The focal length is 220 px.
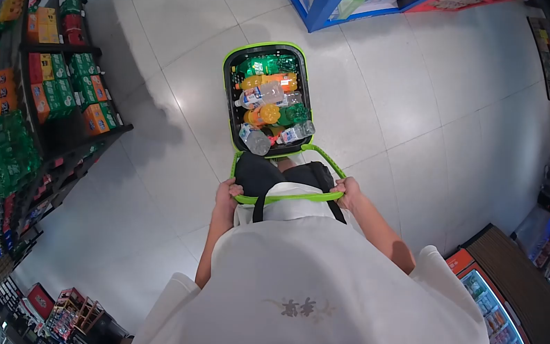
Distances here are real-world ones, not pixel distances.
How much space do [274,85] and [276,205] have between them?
1.986 feet

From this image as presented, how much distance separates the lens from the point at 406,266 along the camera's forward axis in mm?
328

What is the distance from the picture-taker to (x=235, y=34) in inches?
45.14

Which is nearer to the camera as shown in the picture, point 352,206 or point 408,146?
point 352,206

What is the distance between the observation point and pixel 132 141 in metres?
1.35

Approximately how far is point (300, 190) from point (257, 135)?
0.39m

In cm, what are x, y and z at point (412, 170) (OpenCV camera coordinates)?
(107.9, -3.6, 143.7)

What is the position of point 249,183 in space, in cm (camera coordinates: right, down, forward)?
(-6.9, 3.1, 59.5)

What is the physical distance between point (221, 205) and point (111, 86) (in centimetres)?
145.8

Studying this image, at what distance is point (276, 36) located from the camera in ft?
3.74

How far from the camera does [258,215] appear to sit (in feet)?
1.47

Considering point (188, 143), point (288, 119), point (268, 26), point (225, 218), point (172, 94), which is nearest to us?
point (225, 218)

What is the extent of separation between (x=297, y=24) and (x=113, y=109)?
133.6 centimetres

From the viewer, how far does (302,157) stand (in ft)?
4.76

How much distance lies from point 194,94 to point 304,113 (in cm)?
81.1

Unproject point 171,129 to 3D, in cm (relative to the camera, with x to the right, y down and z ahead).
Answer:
(-71.9, -31.1, 135.7)

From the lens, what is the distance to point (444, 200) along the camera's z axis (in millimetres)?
1502

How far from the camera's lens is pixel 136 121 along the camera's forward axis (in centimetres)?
130.2

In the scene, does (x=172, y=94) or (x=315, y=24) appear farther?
(x=172, y=94)

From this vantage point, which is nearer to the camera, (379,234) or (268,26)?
(379,234)

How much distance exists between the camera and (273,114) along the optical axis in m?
0.87

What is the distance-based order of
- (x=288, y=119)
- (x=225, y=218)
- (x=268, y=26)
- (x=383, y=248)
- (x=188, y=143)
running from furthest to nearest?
1. (x=188, y=143)
2. (x=268, y=26)
3. (x=288, y=119)
4. (x=225, y=218)
5. (x=383, y=248)

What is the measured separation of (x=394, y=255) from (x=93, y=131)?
1542mm
